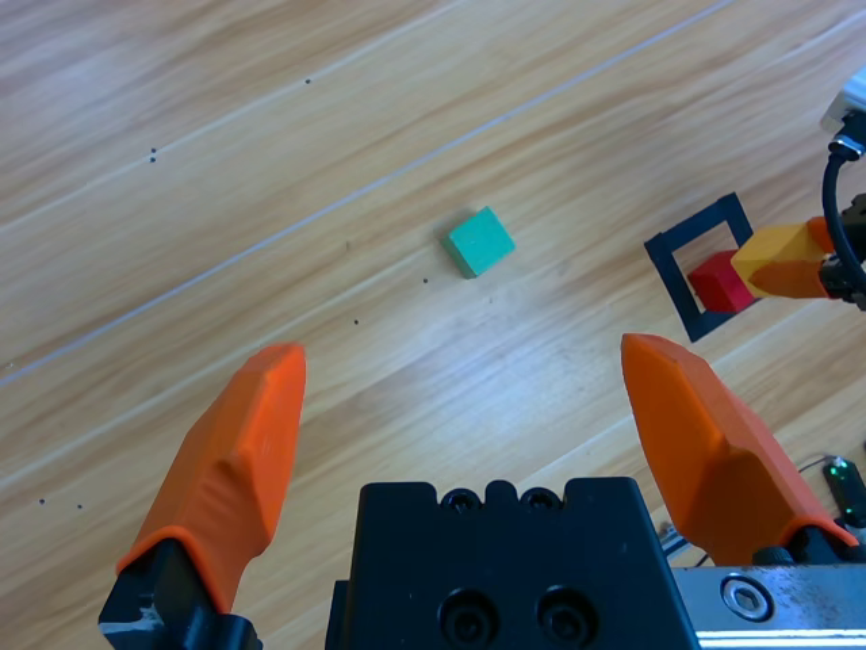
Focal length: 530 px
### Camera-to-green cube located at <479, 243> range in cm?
Approximately 41.1 cm

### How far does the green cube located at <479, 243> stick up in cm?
Approximately 4.1 cm

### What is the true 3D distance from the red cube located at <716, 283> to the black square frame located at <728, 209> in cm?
Approximately 8.7 cm

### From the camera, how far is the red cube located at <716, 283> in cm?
Approximately 44.8 cm

